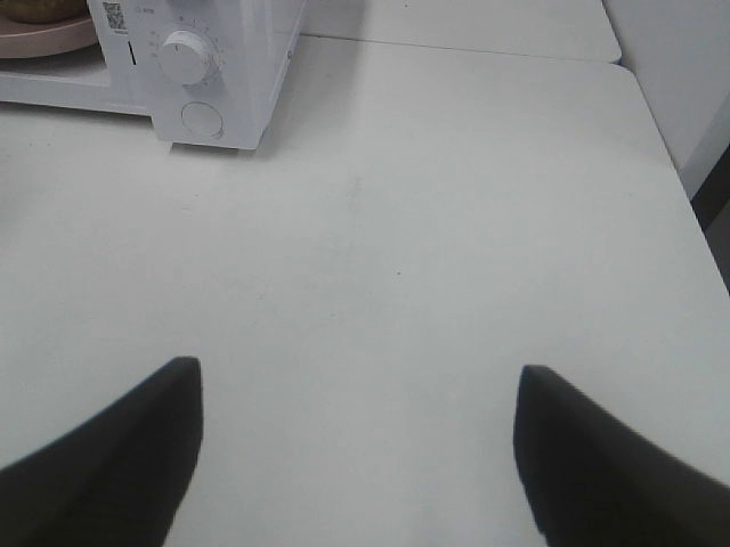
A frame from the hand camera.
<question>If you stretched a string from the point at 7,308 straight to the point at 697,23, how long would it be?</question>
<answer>I get 24.8in.</answer>
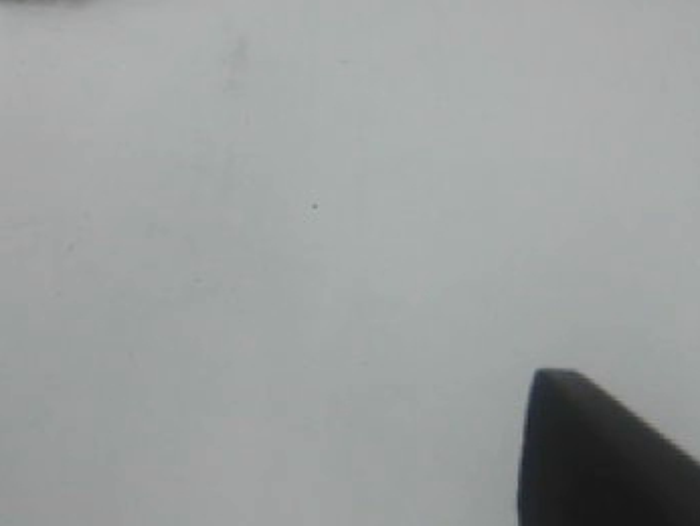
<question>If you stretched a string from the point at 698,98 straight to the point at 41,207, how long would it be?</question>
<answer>I get 12.6in.</answer>
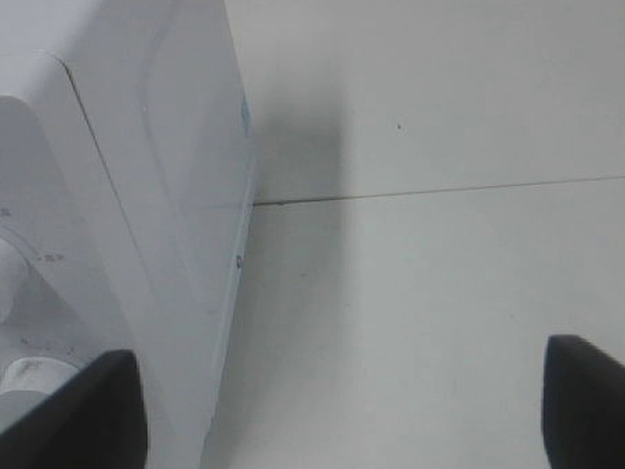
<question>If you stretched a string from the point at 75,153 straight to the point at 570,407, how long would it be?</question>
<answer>I get 7.7in.</answer>
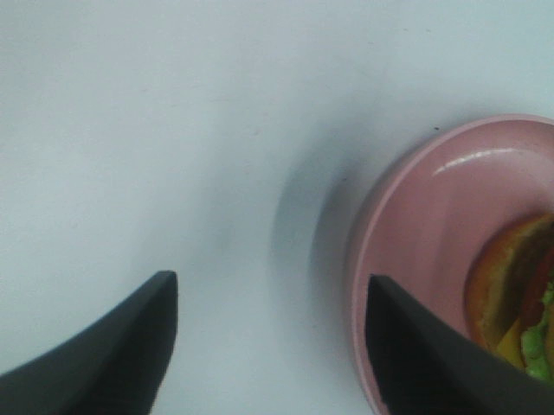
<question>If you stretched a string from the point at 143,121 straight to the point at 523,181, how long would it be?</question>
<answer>I get 8.3in.</answer>
